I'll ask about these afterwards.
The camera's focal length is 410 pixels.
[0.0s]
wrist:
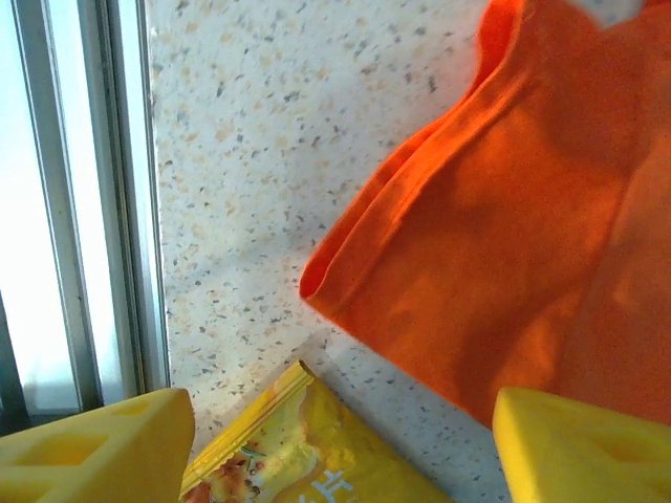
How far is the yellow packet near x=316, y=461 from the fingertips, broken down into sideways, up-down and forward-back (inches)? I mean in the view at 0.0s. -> 0.4 in to the left / 3.2 in down / 1.9 in forward.
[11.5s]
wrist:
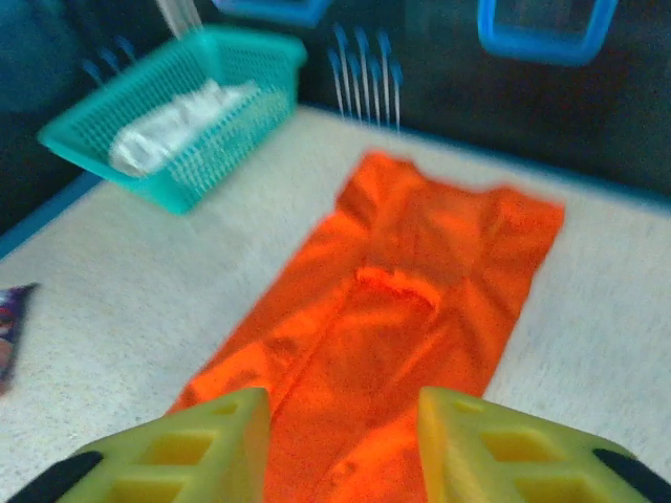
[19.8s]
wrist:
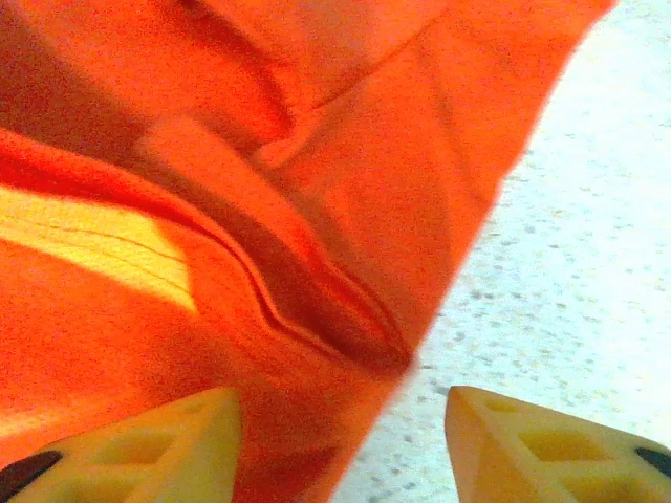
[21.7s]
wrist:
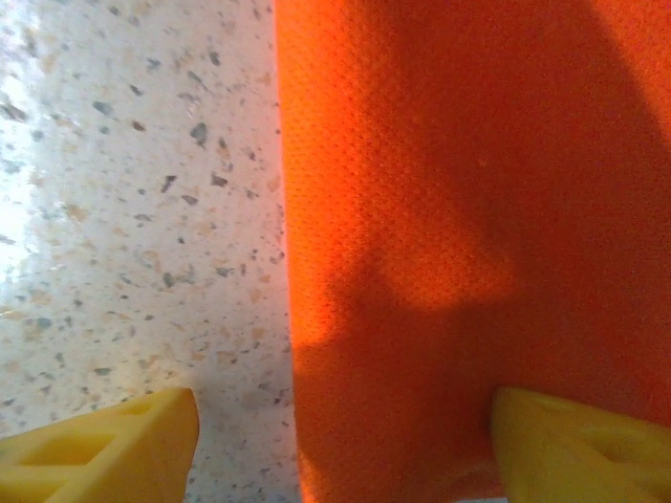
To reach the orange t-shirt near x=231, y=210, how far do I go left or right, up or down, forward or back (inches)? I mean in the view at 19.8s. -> 1.2 in to the left / 1.3 in up / 1.6 in forward.
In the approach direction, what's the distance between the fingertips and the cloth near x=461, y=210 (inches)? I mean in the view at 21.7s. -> 0.5 in.
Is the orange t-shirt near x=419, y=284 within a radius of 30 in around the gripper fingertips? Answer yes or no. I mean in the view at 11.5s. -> Yes.
